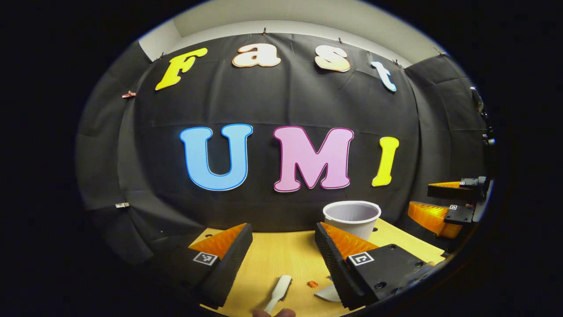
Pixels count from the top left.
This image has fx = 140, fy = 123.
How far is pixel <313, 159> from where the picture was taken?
about 22.3in
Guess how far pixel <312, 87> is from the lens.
about 21.7in
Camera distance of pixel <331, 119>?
about 21.9in
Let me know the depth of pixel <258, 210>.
about 23.6in
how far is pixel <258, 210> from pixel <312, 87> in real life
about 27.1in
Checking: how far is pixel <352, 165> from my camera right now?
about 23.1in
